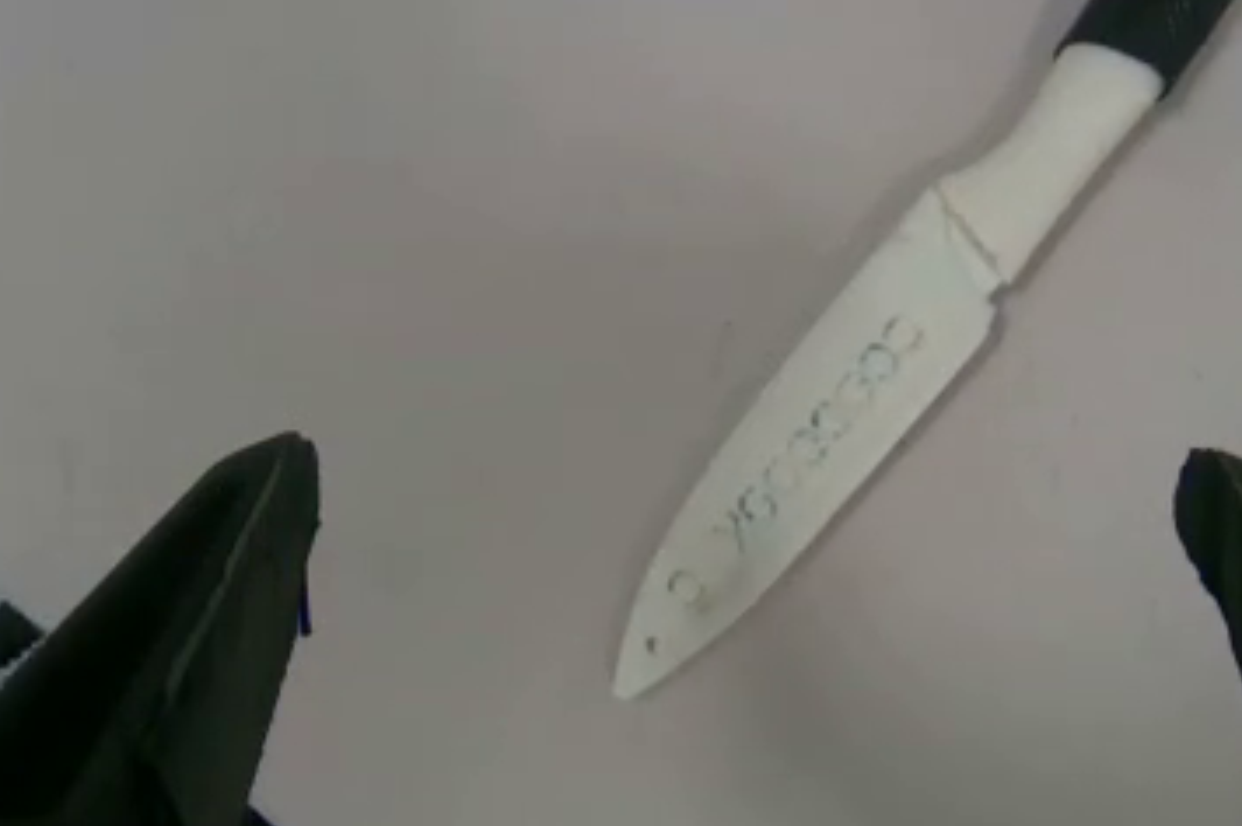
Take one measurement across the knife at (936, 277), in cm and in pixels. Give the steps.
Actual size ≈ 2.5 cm
Edge pixels: (888, 238), (991, 322)
Size in the image = √((991 - 888)² + (322 - 238)²) = 133 px
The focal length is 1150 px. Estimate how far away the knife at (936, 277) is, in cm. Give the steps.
Distance from the camera = focal length × actual size / size in the image = 1150 × 2.5 / 133 = 21.6 cm
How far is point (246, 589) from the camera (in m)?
0.103
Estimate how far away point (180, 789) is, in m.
0.087
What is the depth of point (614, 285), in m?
0.230
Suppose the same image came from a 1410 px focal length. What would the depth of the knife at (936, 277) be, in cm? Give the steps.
Distance from the camera = focal length × actual size / size in the image = 1410 × 2.5 / 133 = 26.5 cm
